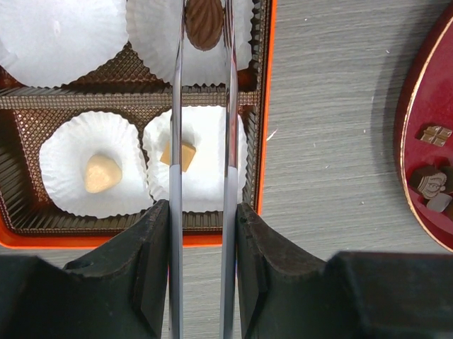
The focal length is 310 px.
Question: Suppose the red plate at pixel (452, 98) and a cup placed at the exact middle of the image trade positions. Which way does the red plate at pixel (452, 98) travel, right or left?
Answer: left

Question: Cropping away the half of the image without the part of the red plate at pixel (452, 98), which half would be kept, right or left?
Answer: right

